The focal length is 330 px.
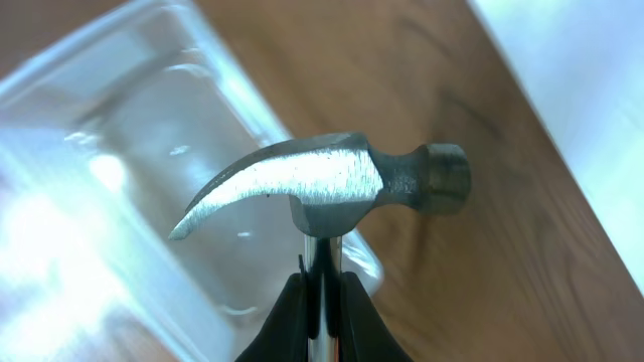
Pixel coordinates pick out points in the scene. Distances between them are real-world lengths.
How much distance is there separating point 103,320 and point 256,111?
0.285m

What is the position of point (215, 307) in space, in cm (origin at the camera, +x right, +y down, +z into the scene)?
(-11.9, 14.8, 37.5)

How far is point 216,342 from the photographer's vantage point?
0.378m

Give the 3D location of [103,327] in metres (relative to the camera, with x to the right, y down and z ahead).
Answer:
(-0.236, 0.162, 0.353)

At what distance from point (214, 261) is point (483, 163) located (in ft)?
1.196

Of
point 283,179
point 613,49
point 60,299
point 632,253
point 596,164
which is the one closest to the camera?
point 283,179

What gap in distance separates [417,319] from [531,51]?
0.383 metres

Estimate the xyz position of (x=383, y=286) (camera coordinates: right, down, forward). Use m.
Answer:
(0.083, 0.136, 0.416)

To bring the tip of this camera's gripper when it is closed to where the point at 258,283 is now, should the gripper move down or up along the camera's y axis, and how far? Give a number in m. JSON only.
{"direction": "down", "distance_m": 0.087}

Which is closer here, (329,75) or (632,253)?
(329,75)

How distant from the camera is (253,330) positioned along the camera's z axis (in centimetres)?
38.6

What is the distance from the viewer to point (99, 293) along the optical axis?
0.350 m

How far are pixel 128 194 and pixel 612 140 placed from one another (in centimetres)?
61.2

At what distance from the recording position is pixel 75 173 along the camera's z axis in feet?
1.117

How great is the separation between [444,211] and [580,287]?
55.5cm

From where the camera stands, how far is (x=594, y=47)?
1.333ft

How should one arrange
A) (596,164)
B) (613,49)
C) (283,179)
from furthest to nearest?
(596,164)
(613,49)
(283,179)

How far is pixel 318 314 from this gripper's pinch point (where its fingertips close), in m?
0.023

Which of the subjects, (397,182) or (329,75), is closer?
(397,182)

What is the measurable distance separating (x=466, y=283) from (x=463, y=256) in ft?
0.120

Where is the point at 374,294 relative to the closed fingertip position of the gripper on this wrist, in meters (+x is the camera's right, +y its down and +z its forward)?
(0.071, 0.111, 0.318)

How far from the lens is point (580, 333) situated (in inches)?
18.99

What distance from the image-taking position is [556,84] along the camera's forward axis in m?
0.429

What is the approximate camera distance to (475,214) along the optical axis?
0.437 meters

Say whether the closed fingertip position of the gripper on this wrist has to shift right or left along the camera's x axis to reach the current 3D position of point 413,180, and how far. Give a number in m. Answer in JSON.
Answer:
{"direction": "right", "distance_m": 0.022}

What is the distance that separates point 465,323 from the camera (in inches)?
17.41
